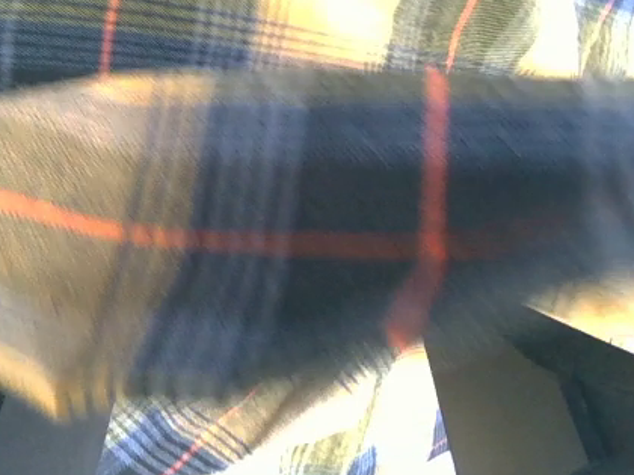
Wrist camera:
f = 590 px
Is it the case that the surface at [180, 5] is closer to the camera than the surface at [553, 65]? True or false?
true

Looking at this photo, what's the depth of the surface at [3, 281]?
0.085 m

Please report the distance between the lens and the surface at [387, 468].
0.337 m

